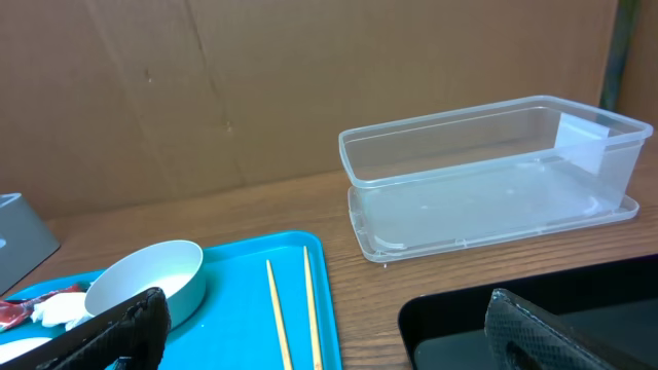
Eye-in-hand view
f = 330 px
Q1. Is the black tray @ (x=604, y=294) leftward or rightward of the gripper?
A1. right

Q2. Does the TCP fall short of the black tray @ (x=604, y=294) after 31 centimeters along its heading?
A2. no

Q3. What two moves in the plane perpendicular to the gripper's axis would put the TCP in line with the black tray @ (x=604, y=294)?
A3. 23.0 centimeters to the right / 12.7 centimeters down

